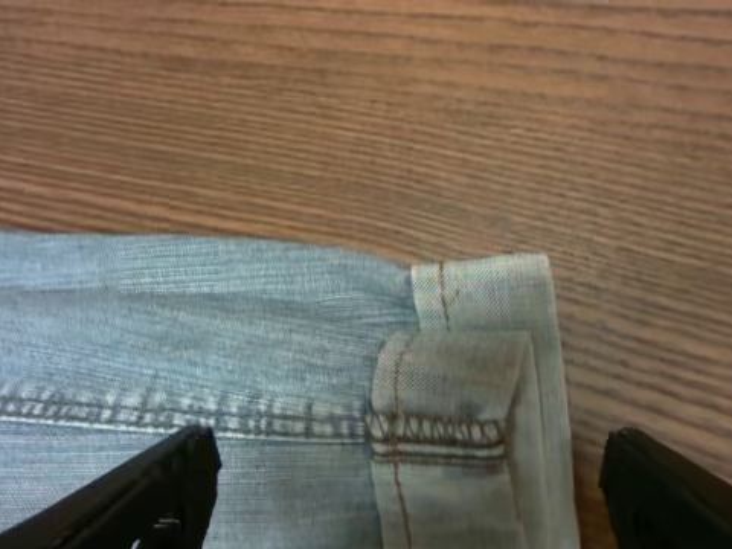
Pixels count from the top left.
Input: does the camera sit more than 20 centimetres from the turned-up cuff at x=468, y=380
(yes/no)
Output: no
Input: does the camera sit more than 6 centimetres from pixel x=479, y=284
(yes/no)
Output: yes
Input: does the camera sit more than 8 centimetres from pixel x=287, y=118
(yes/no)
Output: yes
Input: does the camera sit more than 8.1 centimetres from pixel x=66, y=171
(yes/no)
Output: yes
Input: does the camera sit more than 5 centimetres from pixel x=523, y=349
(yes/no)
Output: yes
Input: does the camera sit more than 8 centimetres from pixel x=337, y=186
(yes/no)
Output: yes
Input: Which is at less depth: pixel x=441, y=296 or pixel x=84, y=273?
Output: pixel x=441, y=296
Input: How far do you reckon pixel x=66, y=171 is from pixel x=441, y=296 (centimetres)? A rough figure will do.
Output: 14
